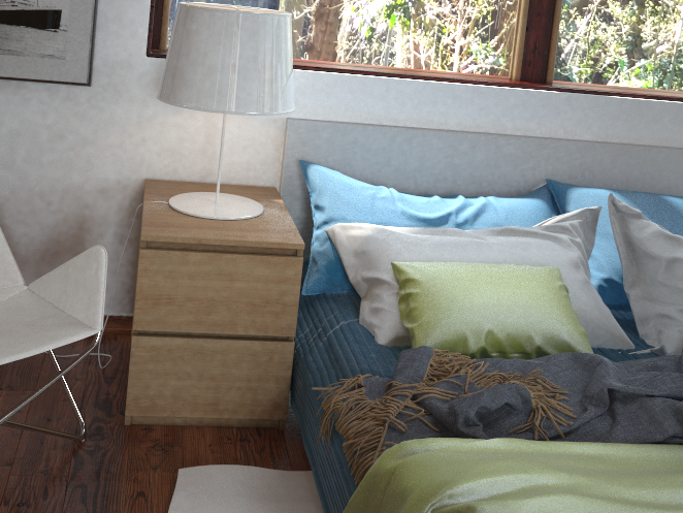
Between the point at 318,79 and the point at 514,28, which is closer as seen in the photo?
the point at 318,79

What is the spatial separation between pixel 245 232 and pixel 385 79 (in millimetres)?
836

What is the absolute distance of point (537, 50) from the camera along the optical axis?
3.18m

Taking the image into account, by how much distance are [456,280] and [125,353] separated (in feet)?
3.64

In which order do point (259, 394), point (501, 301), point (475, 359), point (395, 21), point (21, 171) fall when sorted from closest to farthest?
point (475, 359), point (501, 301), point (259, 394), point (21, 171), point (395, 21)

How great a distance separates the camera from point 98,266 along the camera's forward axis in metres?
2.28

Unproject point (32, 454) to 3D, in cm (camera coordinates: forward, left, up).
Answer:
(230, 75, -47)

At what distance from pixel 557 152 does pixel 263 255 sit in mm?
1234

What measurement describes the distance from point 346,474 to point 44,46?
62.0 inches

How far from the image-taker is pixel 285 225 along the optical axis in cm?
256

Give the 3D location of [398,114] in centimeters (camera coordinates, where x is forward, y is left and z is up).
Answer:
(301, -19, 47)

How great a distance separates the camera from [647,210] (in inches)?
120

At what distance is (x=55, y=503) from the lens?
2.14m

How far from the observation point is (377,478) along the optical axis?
1.79 meters

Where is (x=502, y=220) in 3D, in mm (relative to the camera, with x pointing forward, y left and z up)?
(2875, -499, 115)

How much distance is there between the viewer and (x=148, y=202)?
8.60ft

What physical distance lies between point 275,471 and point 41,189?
1183mm

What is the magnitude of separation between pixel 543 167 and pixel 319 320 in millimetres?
1021

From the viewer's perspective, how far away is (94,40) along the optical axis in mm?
2710

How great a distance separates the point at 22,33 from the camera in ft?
8.74

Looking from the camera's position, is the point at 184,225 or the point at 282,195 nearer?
the point at 184,225

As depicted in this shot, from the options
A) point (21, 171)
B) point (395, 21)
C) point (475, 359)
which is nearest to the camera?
point (475, 359)

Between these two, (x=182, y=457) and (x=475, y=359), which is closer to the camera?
(x=475, y=359)
